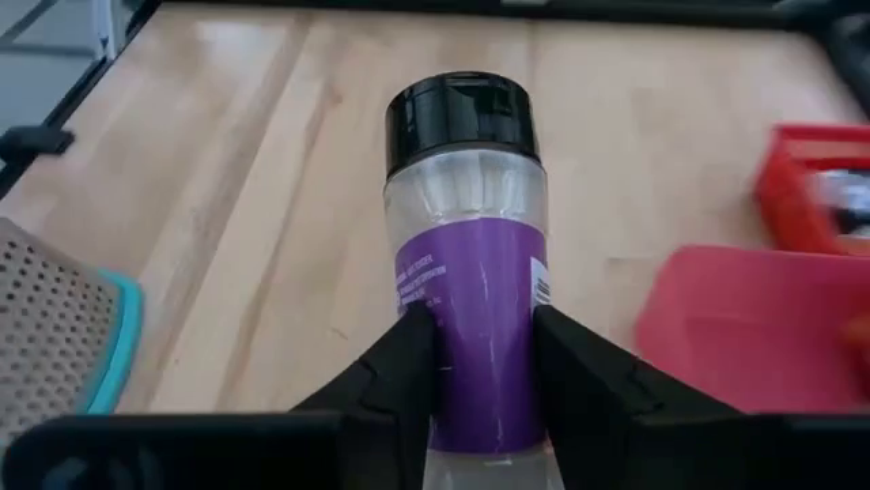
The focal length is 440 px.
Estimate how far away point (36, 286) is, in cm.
22.2
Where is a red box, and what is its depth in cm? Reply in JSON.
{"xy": [810, 149], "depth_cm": 31.4}
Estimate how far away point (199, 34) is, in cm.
47.9
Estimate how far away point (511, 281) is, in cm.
9.8
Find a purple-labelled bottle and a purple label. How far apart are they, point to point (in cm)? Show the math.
Purple-labelled bottle: at (466, 177), depth ≈ 10.3 cm
Purple label: at (469, 264), depth ≈ 9.8 cm
Difference in the image plane ≈ 2.0 cm
Depth difference = 10.3 − 9.8 = 0.5 cm
Distance = √(difference in the image plane² + depth difference²) = √(2.0² + 0.5²) = 2.1 cm
